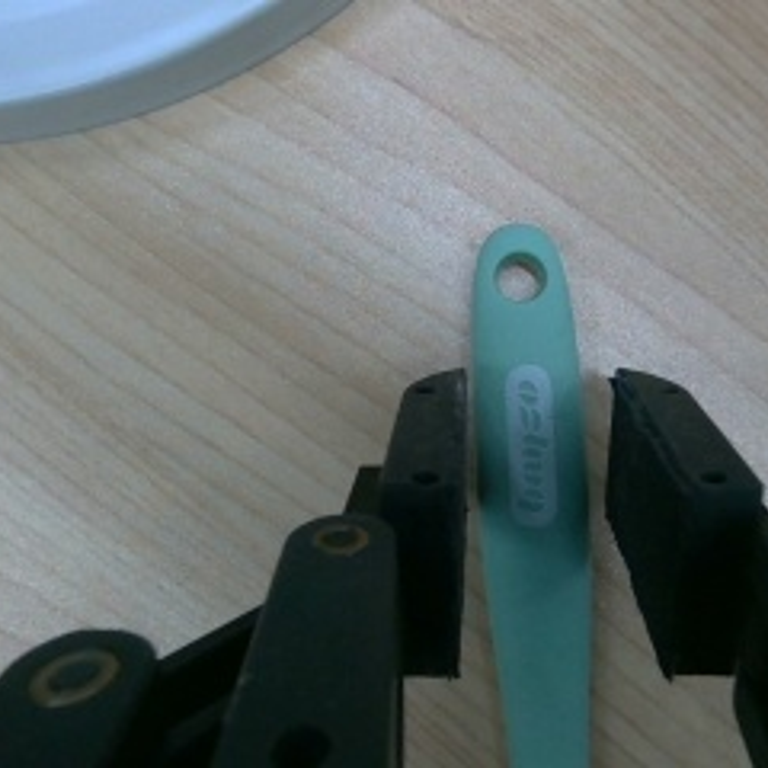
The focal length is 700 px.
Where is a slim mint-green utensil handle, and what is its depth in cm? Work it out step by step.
Position in the image: (526, 376)
Opposite edges: (481, 498), (584, 494)
Apparent span = sqrt((584 - 481)^2 + (498 - 494)^2) = 103 px
Real span: about 1.3 cm
Depth = focal length * real span / apparent span = 700 * 1.3 / 103 = 8.8 cm
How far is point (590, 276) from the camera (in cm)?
11.5
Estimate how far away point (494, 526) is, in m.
0.091
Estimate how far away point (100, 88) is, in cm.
10.5
